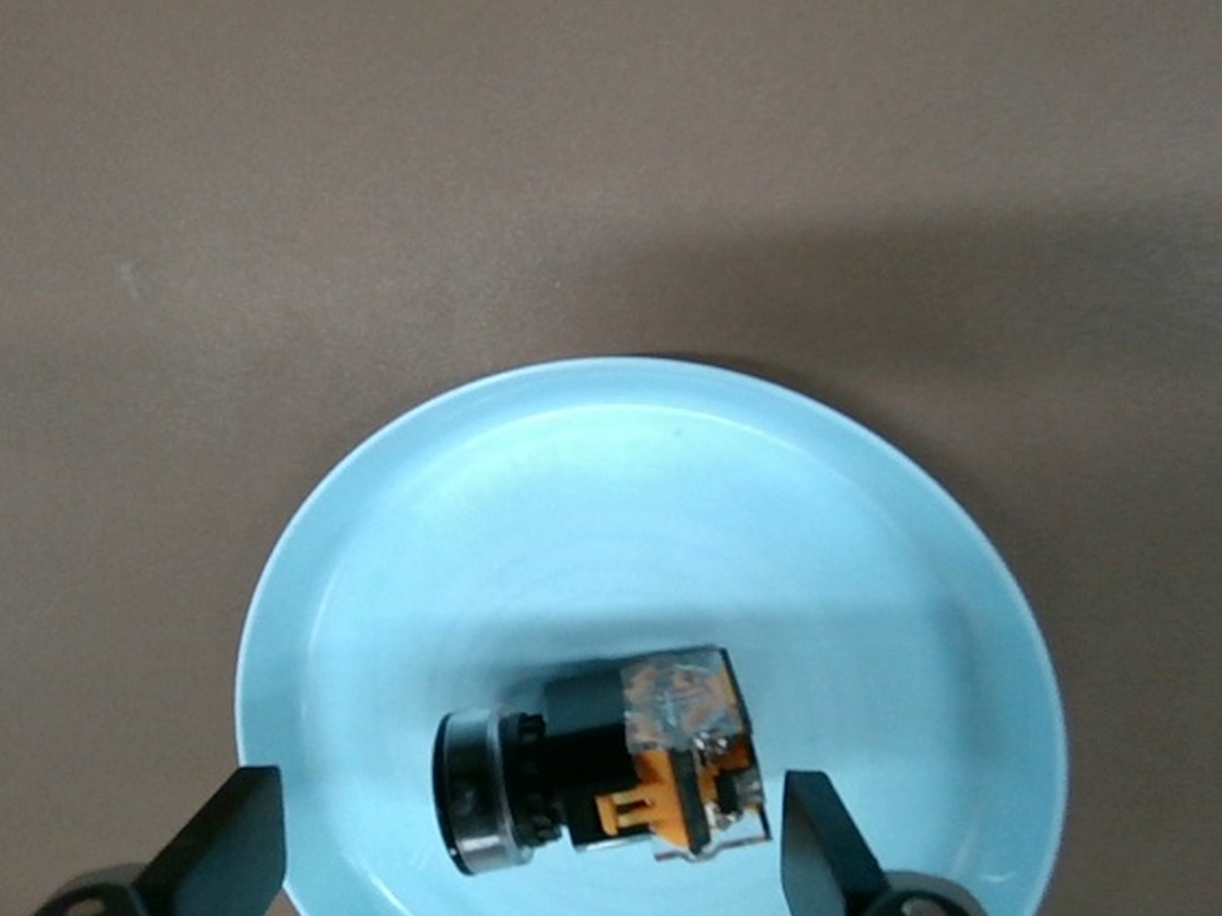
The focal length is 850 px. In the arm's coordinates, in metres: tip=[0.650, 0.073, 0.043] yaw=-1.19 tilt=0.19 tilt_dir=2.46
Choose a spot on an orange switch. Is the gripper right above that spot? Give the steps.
Orange switch: pixel (602, 761)
Spot straight below the gripper: (543, 793)
Offset right in the picture ≈ 0.012 m
Offset up in the picture ≈ 0.007 m
Picture right, in the arm's axes = (cos(yaw), sin(yaw)) = (cos(-1.19), sin(-1.19)) = (0.372, -0.928)
Picture up, in the arm's axes = (-sin(yaw), cos(yaw)) = (0.928, 0.372)
Move = offset right × picture right + offset up × picture up = 0.012 × (0.372, -0.928) + 0.007 × (0.928, 0.372) = (0.011, -0.009) m
Target = tip + move = (0.650, 0.073) + (0.011, -0.009) = (0.661, 0.064) m
Length of the move = √(0.011² + (-0.009)²) = 0.014 m
Lined up (within 0.02 m)? 0.014 < 0.02, so yes
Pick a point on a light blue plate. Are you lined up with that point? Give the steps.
Light blue plate: pixel (536, 488)
Spot straight below the gripper: (543, 793)
Offset right in the picture ≈ -0.006 m
Offset up in the picture ≈ 0.057 m
Picture right, in the arm's axes = (cos(yaw), sin(yaw)) = (cos(-1.19), sin(-1.19)) = (0.372, -0.928)
Picture up, in the arm's axes = (-sin(yaw), cos(yaw)) = (0.928, 0.372)
Move = offset right × picture right + offset up × picture up = -0.006 × (0.372, -0.928) + 0.057 × (0.928, 0.372) = (0.051, 0.027) m
Target = tip + move = (0.650, 0.073) + (0.051, 0.027) = (0.701, 0.100) m
Length of the move = √(0.051² + 0.027²) = 0.058 m
Lined up (within 0.02 m)? 0.058 ≥ 0.02, so no
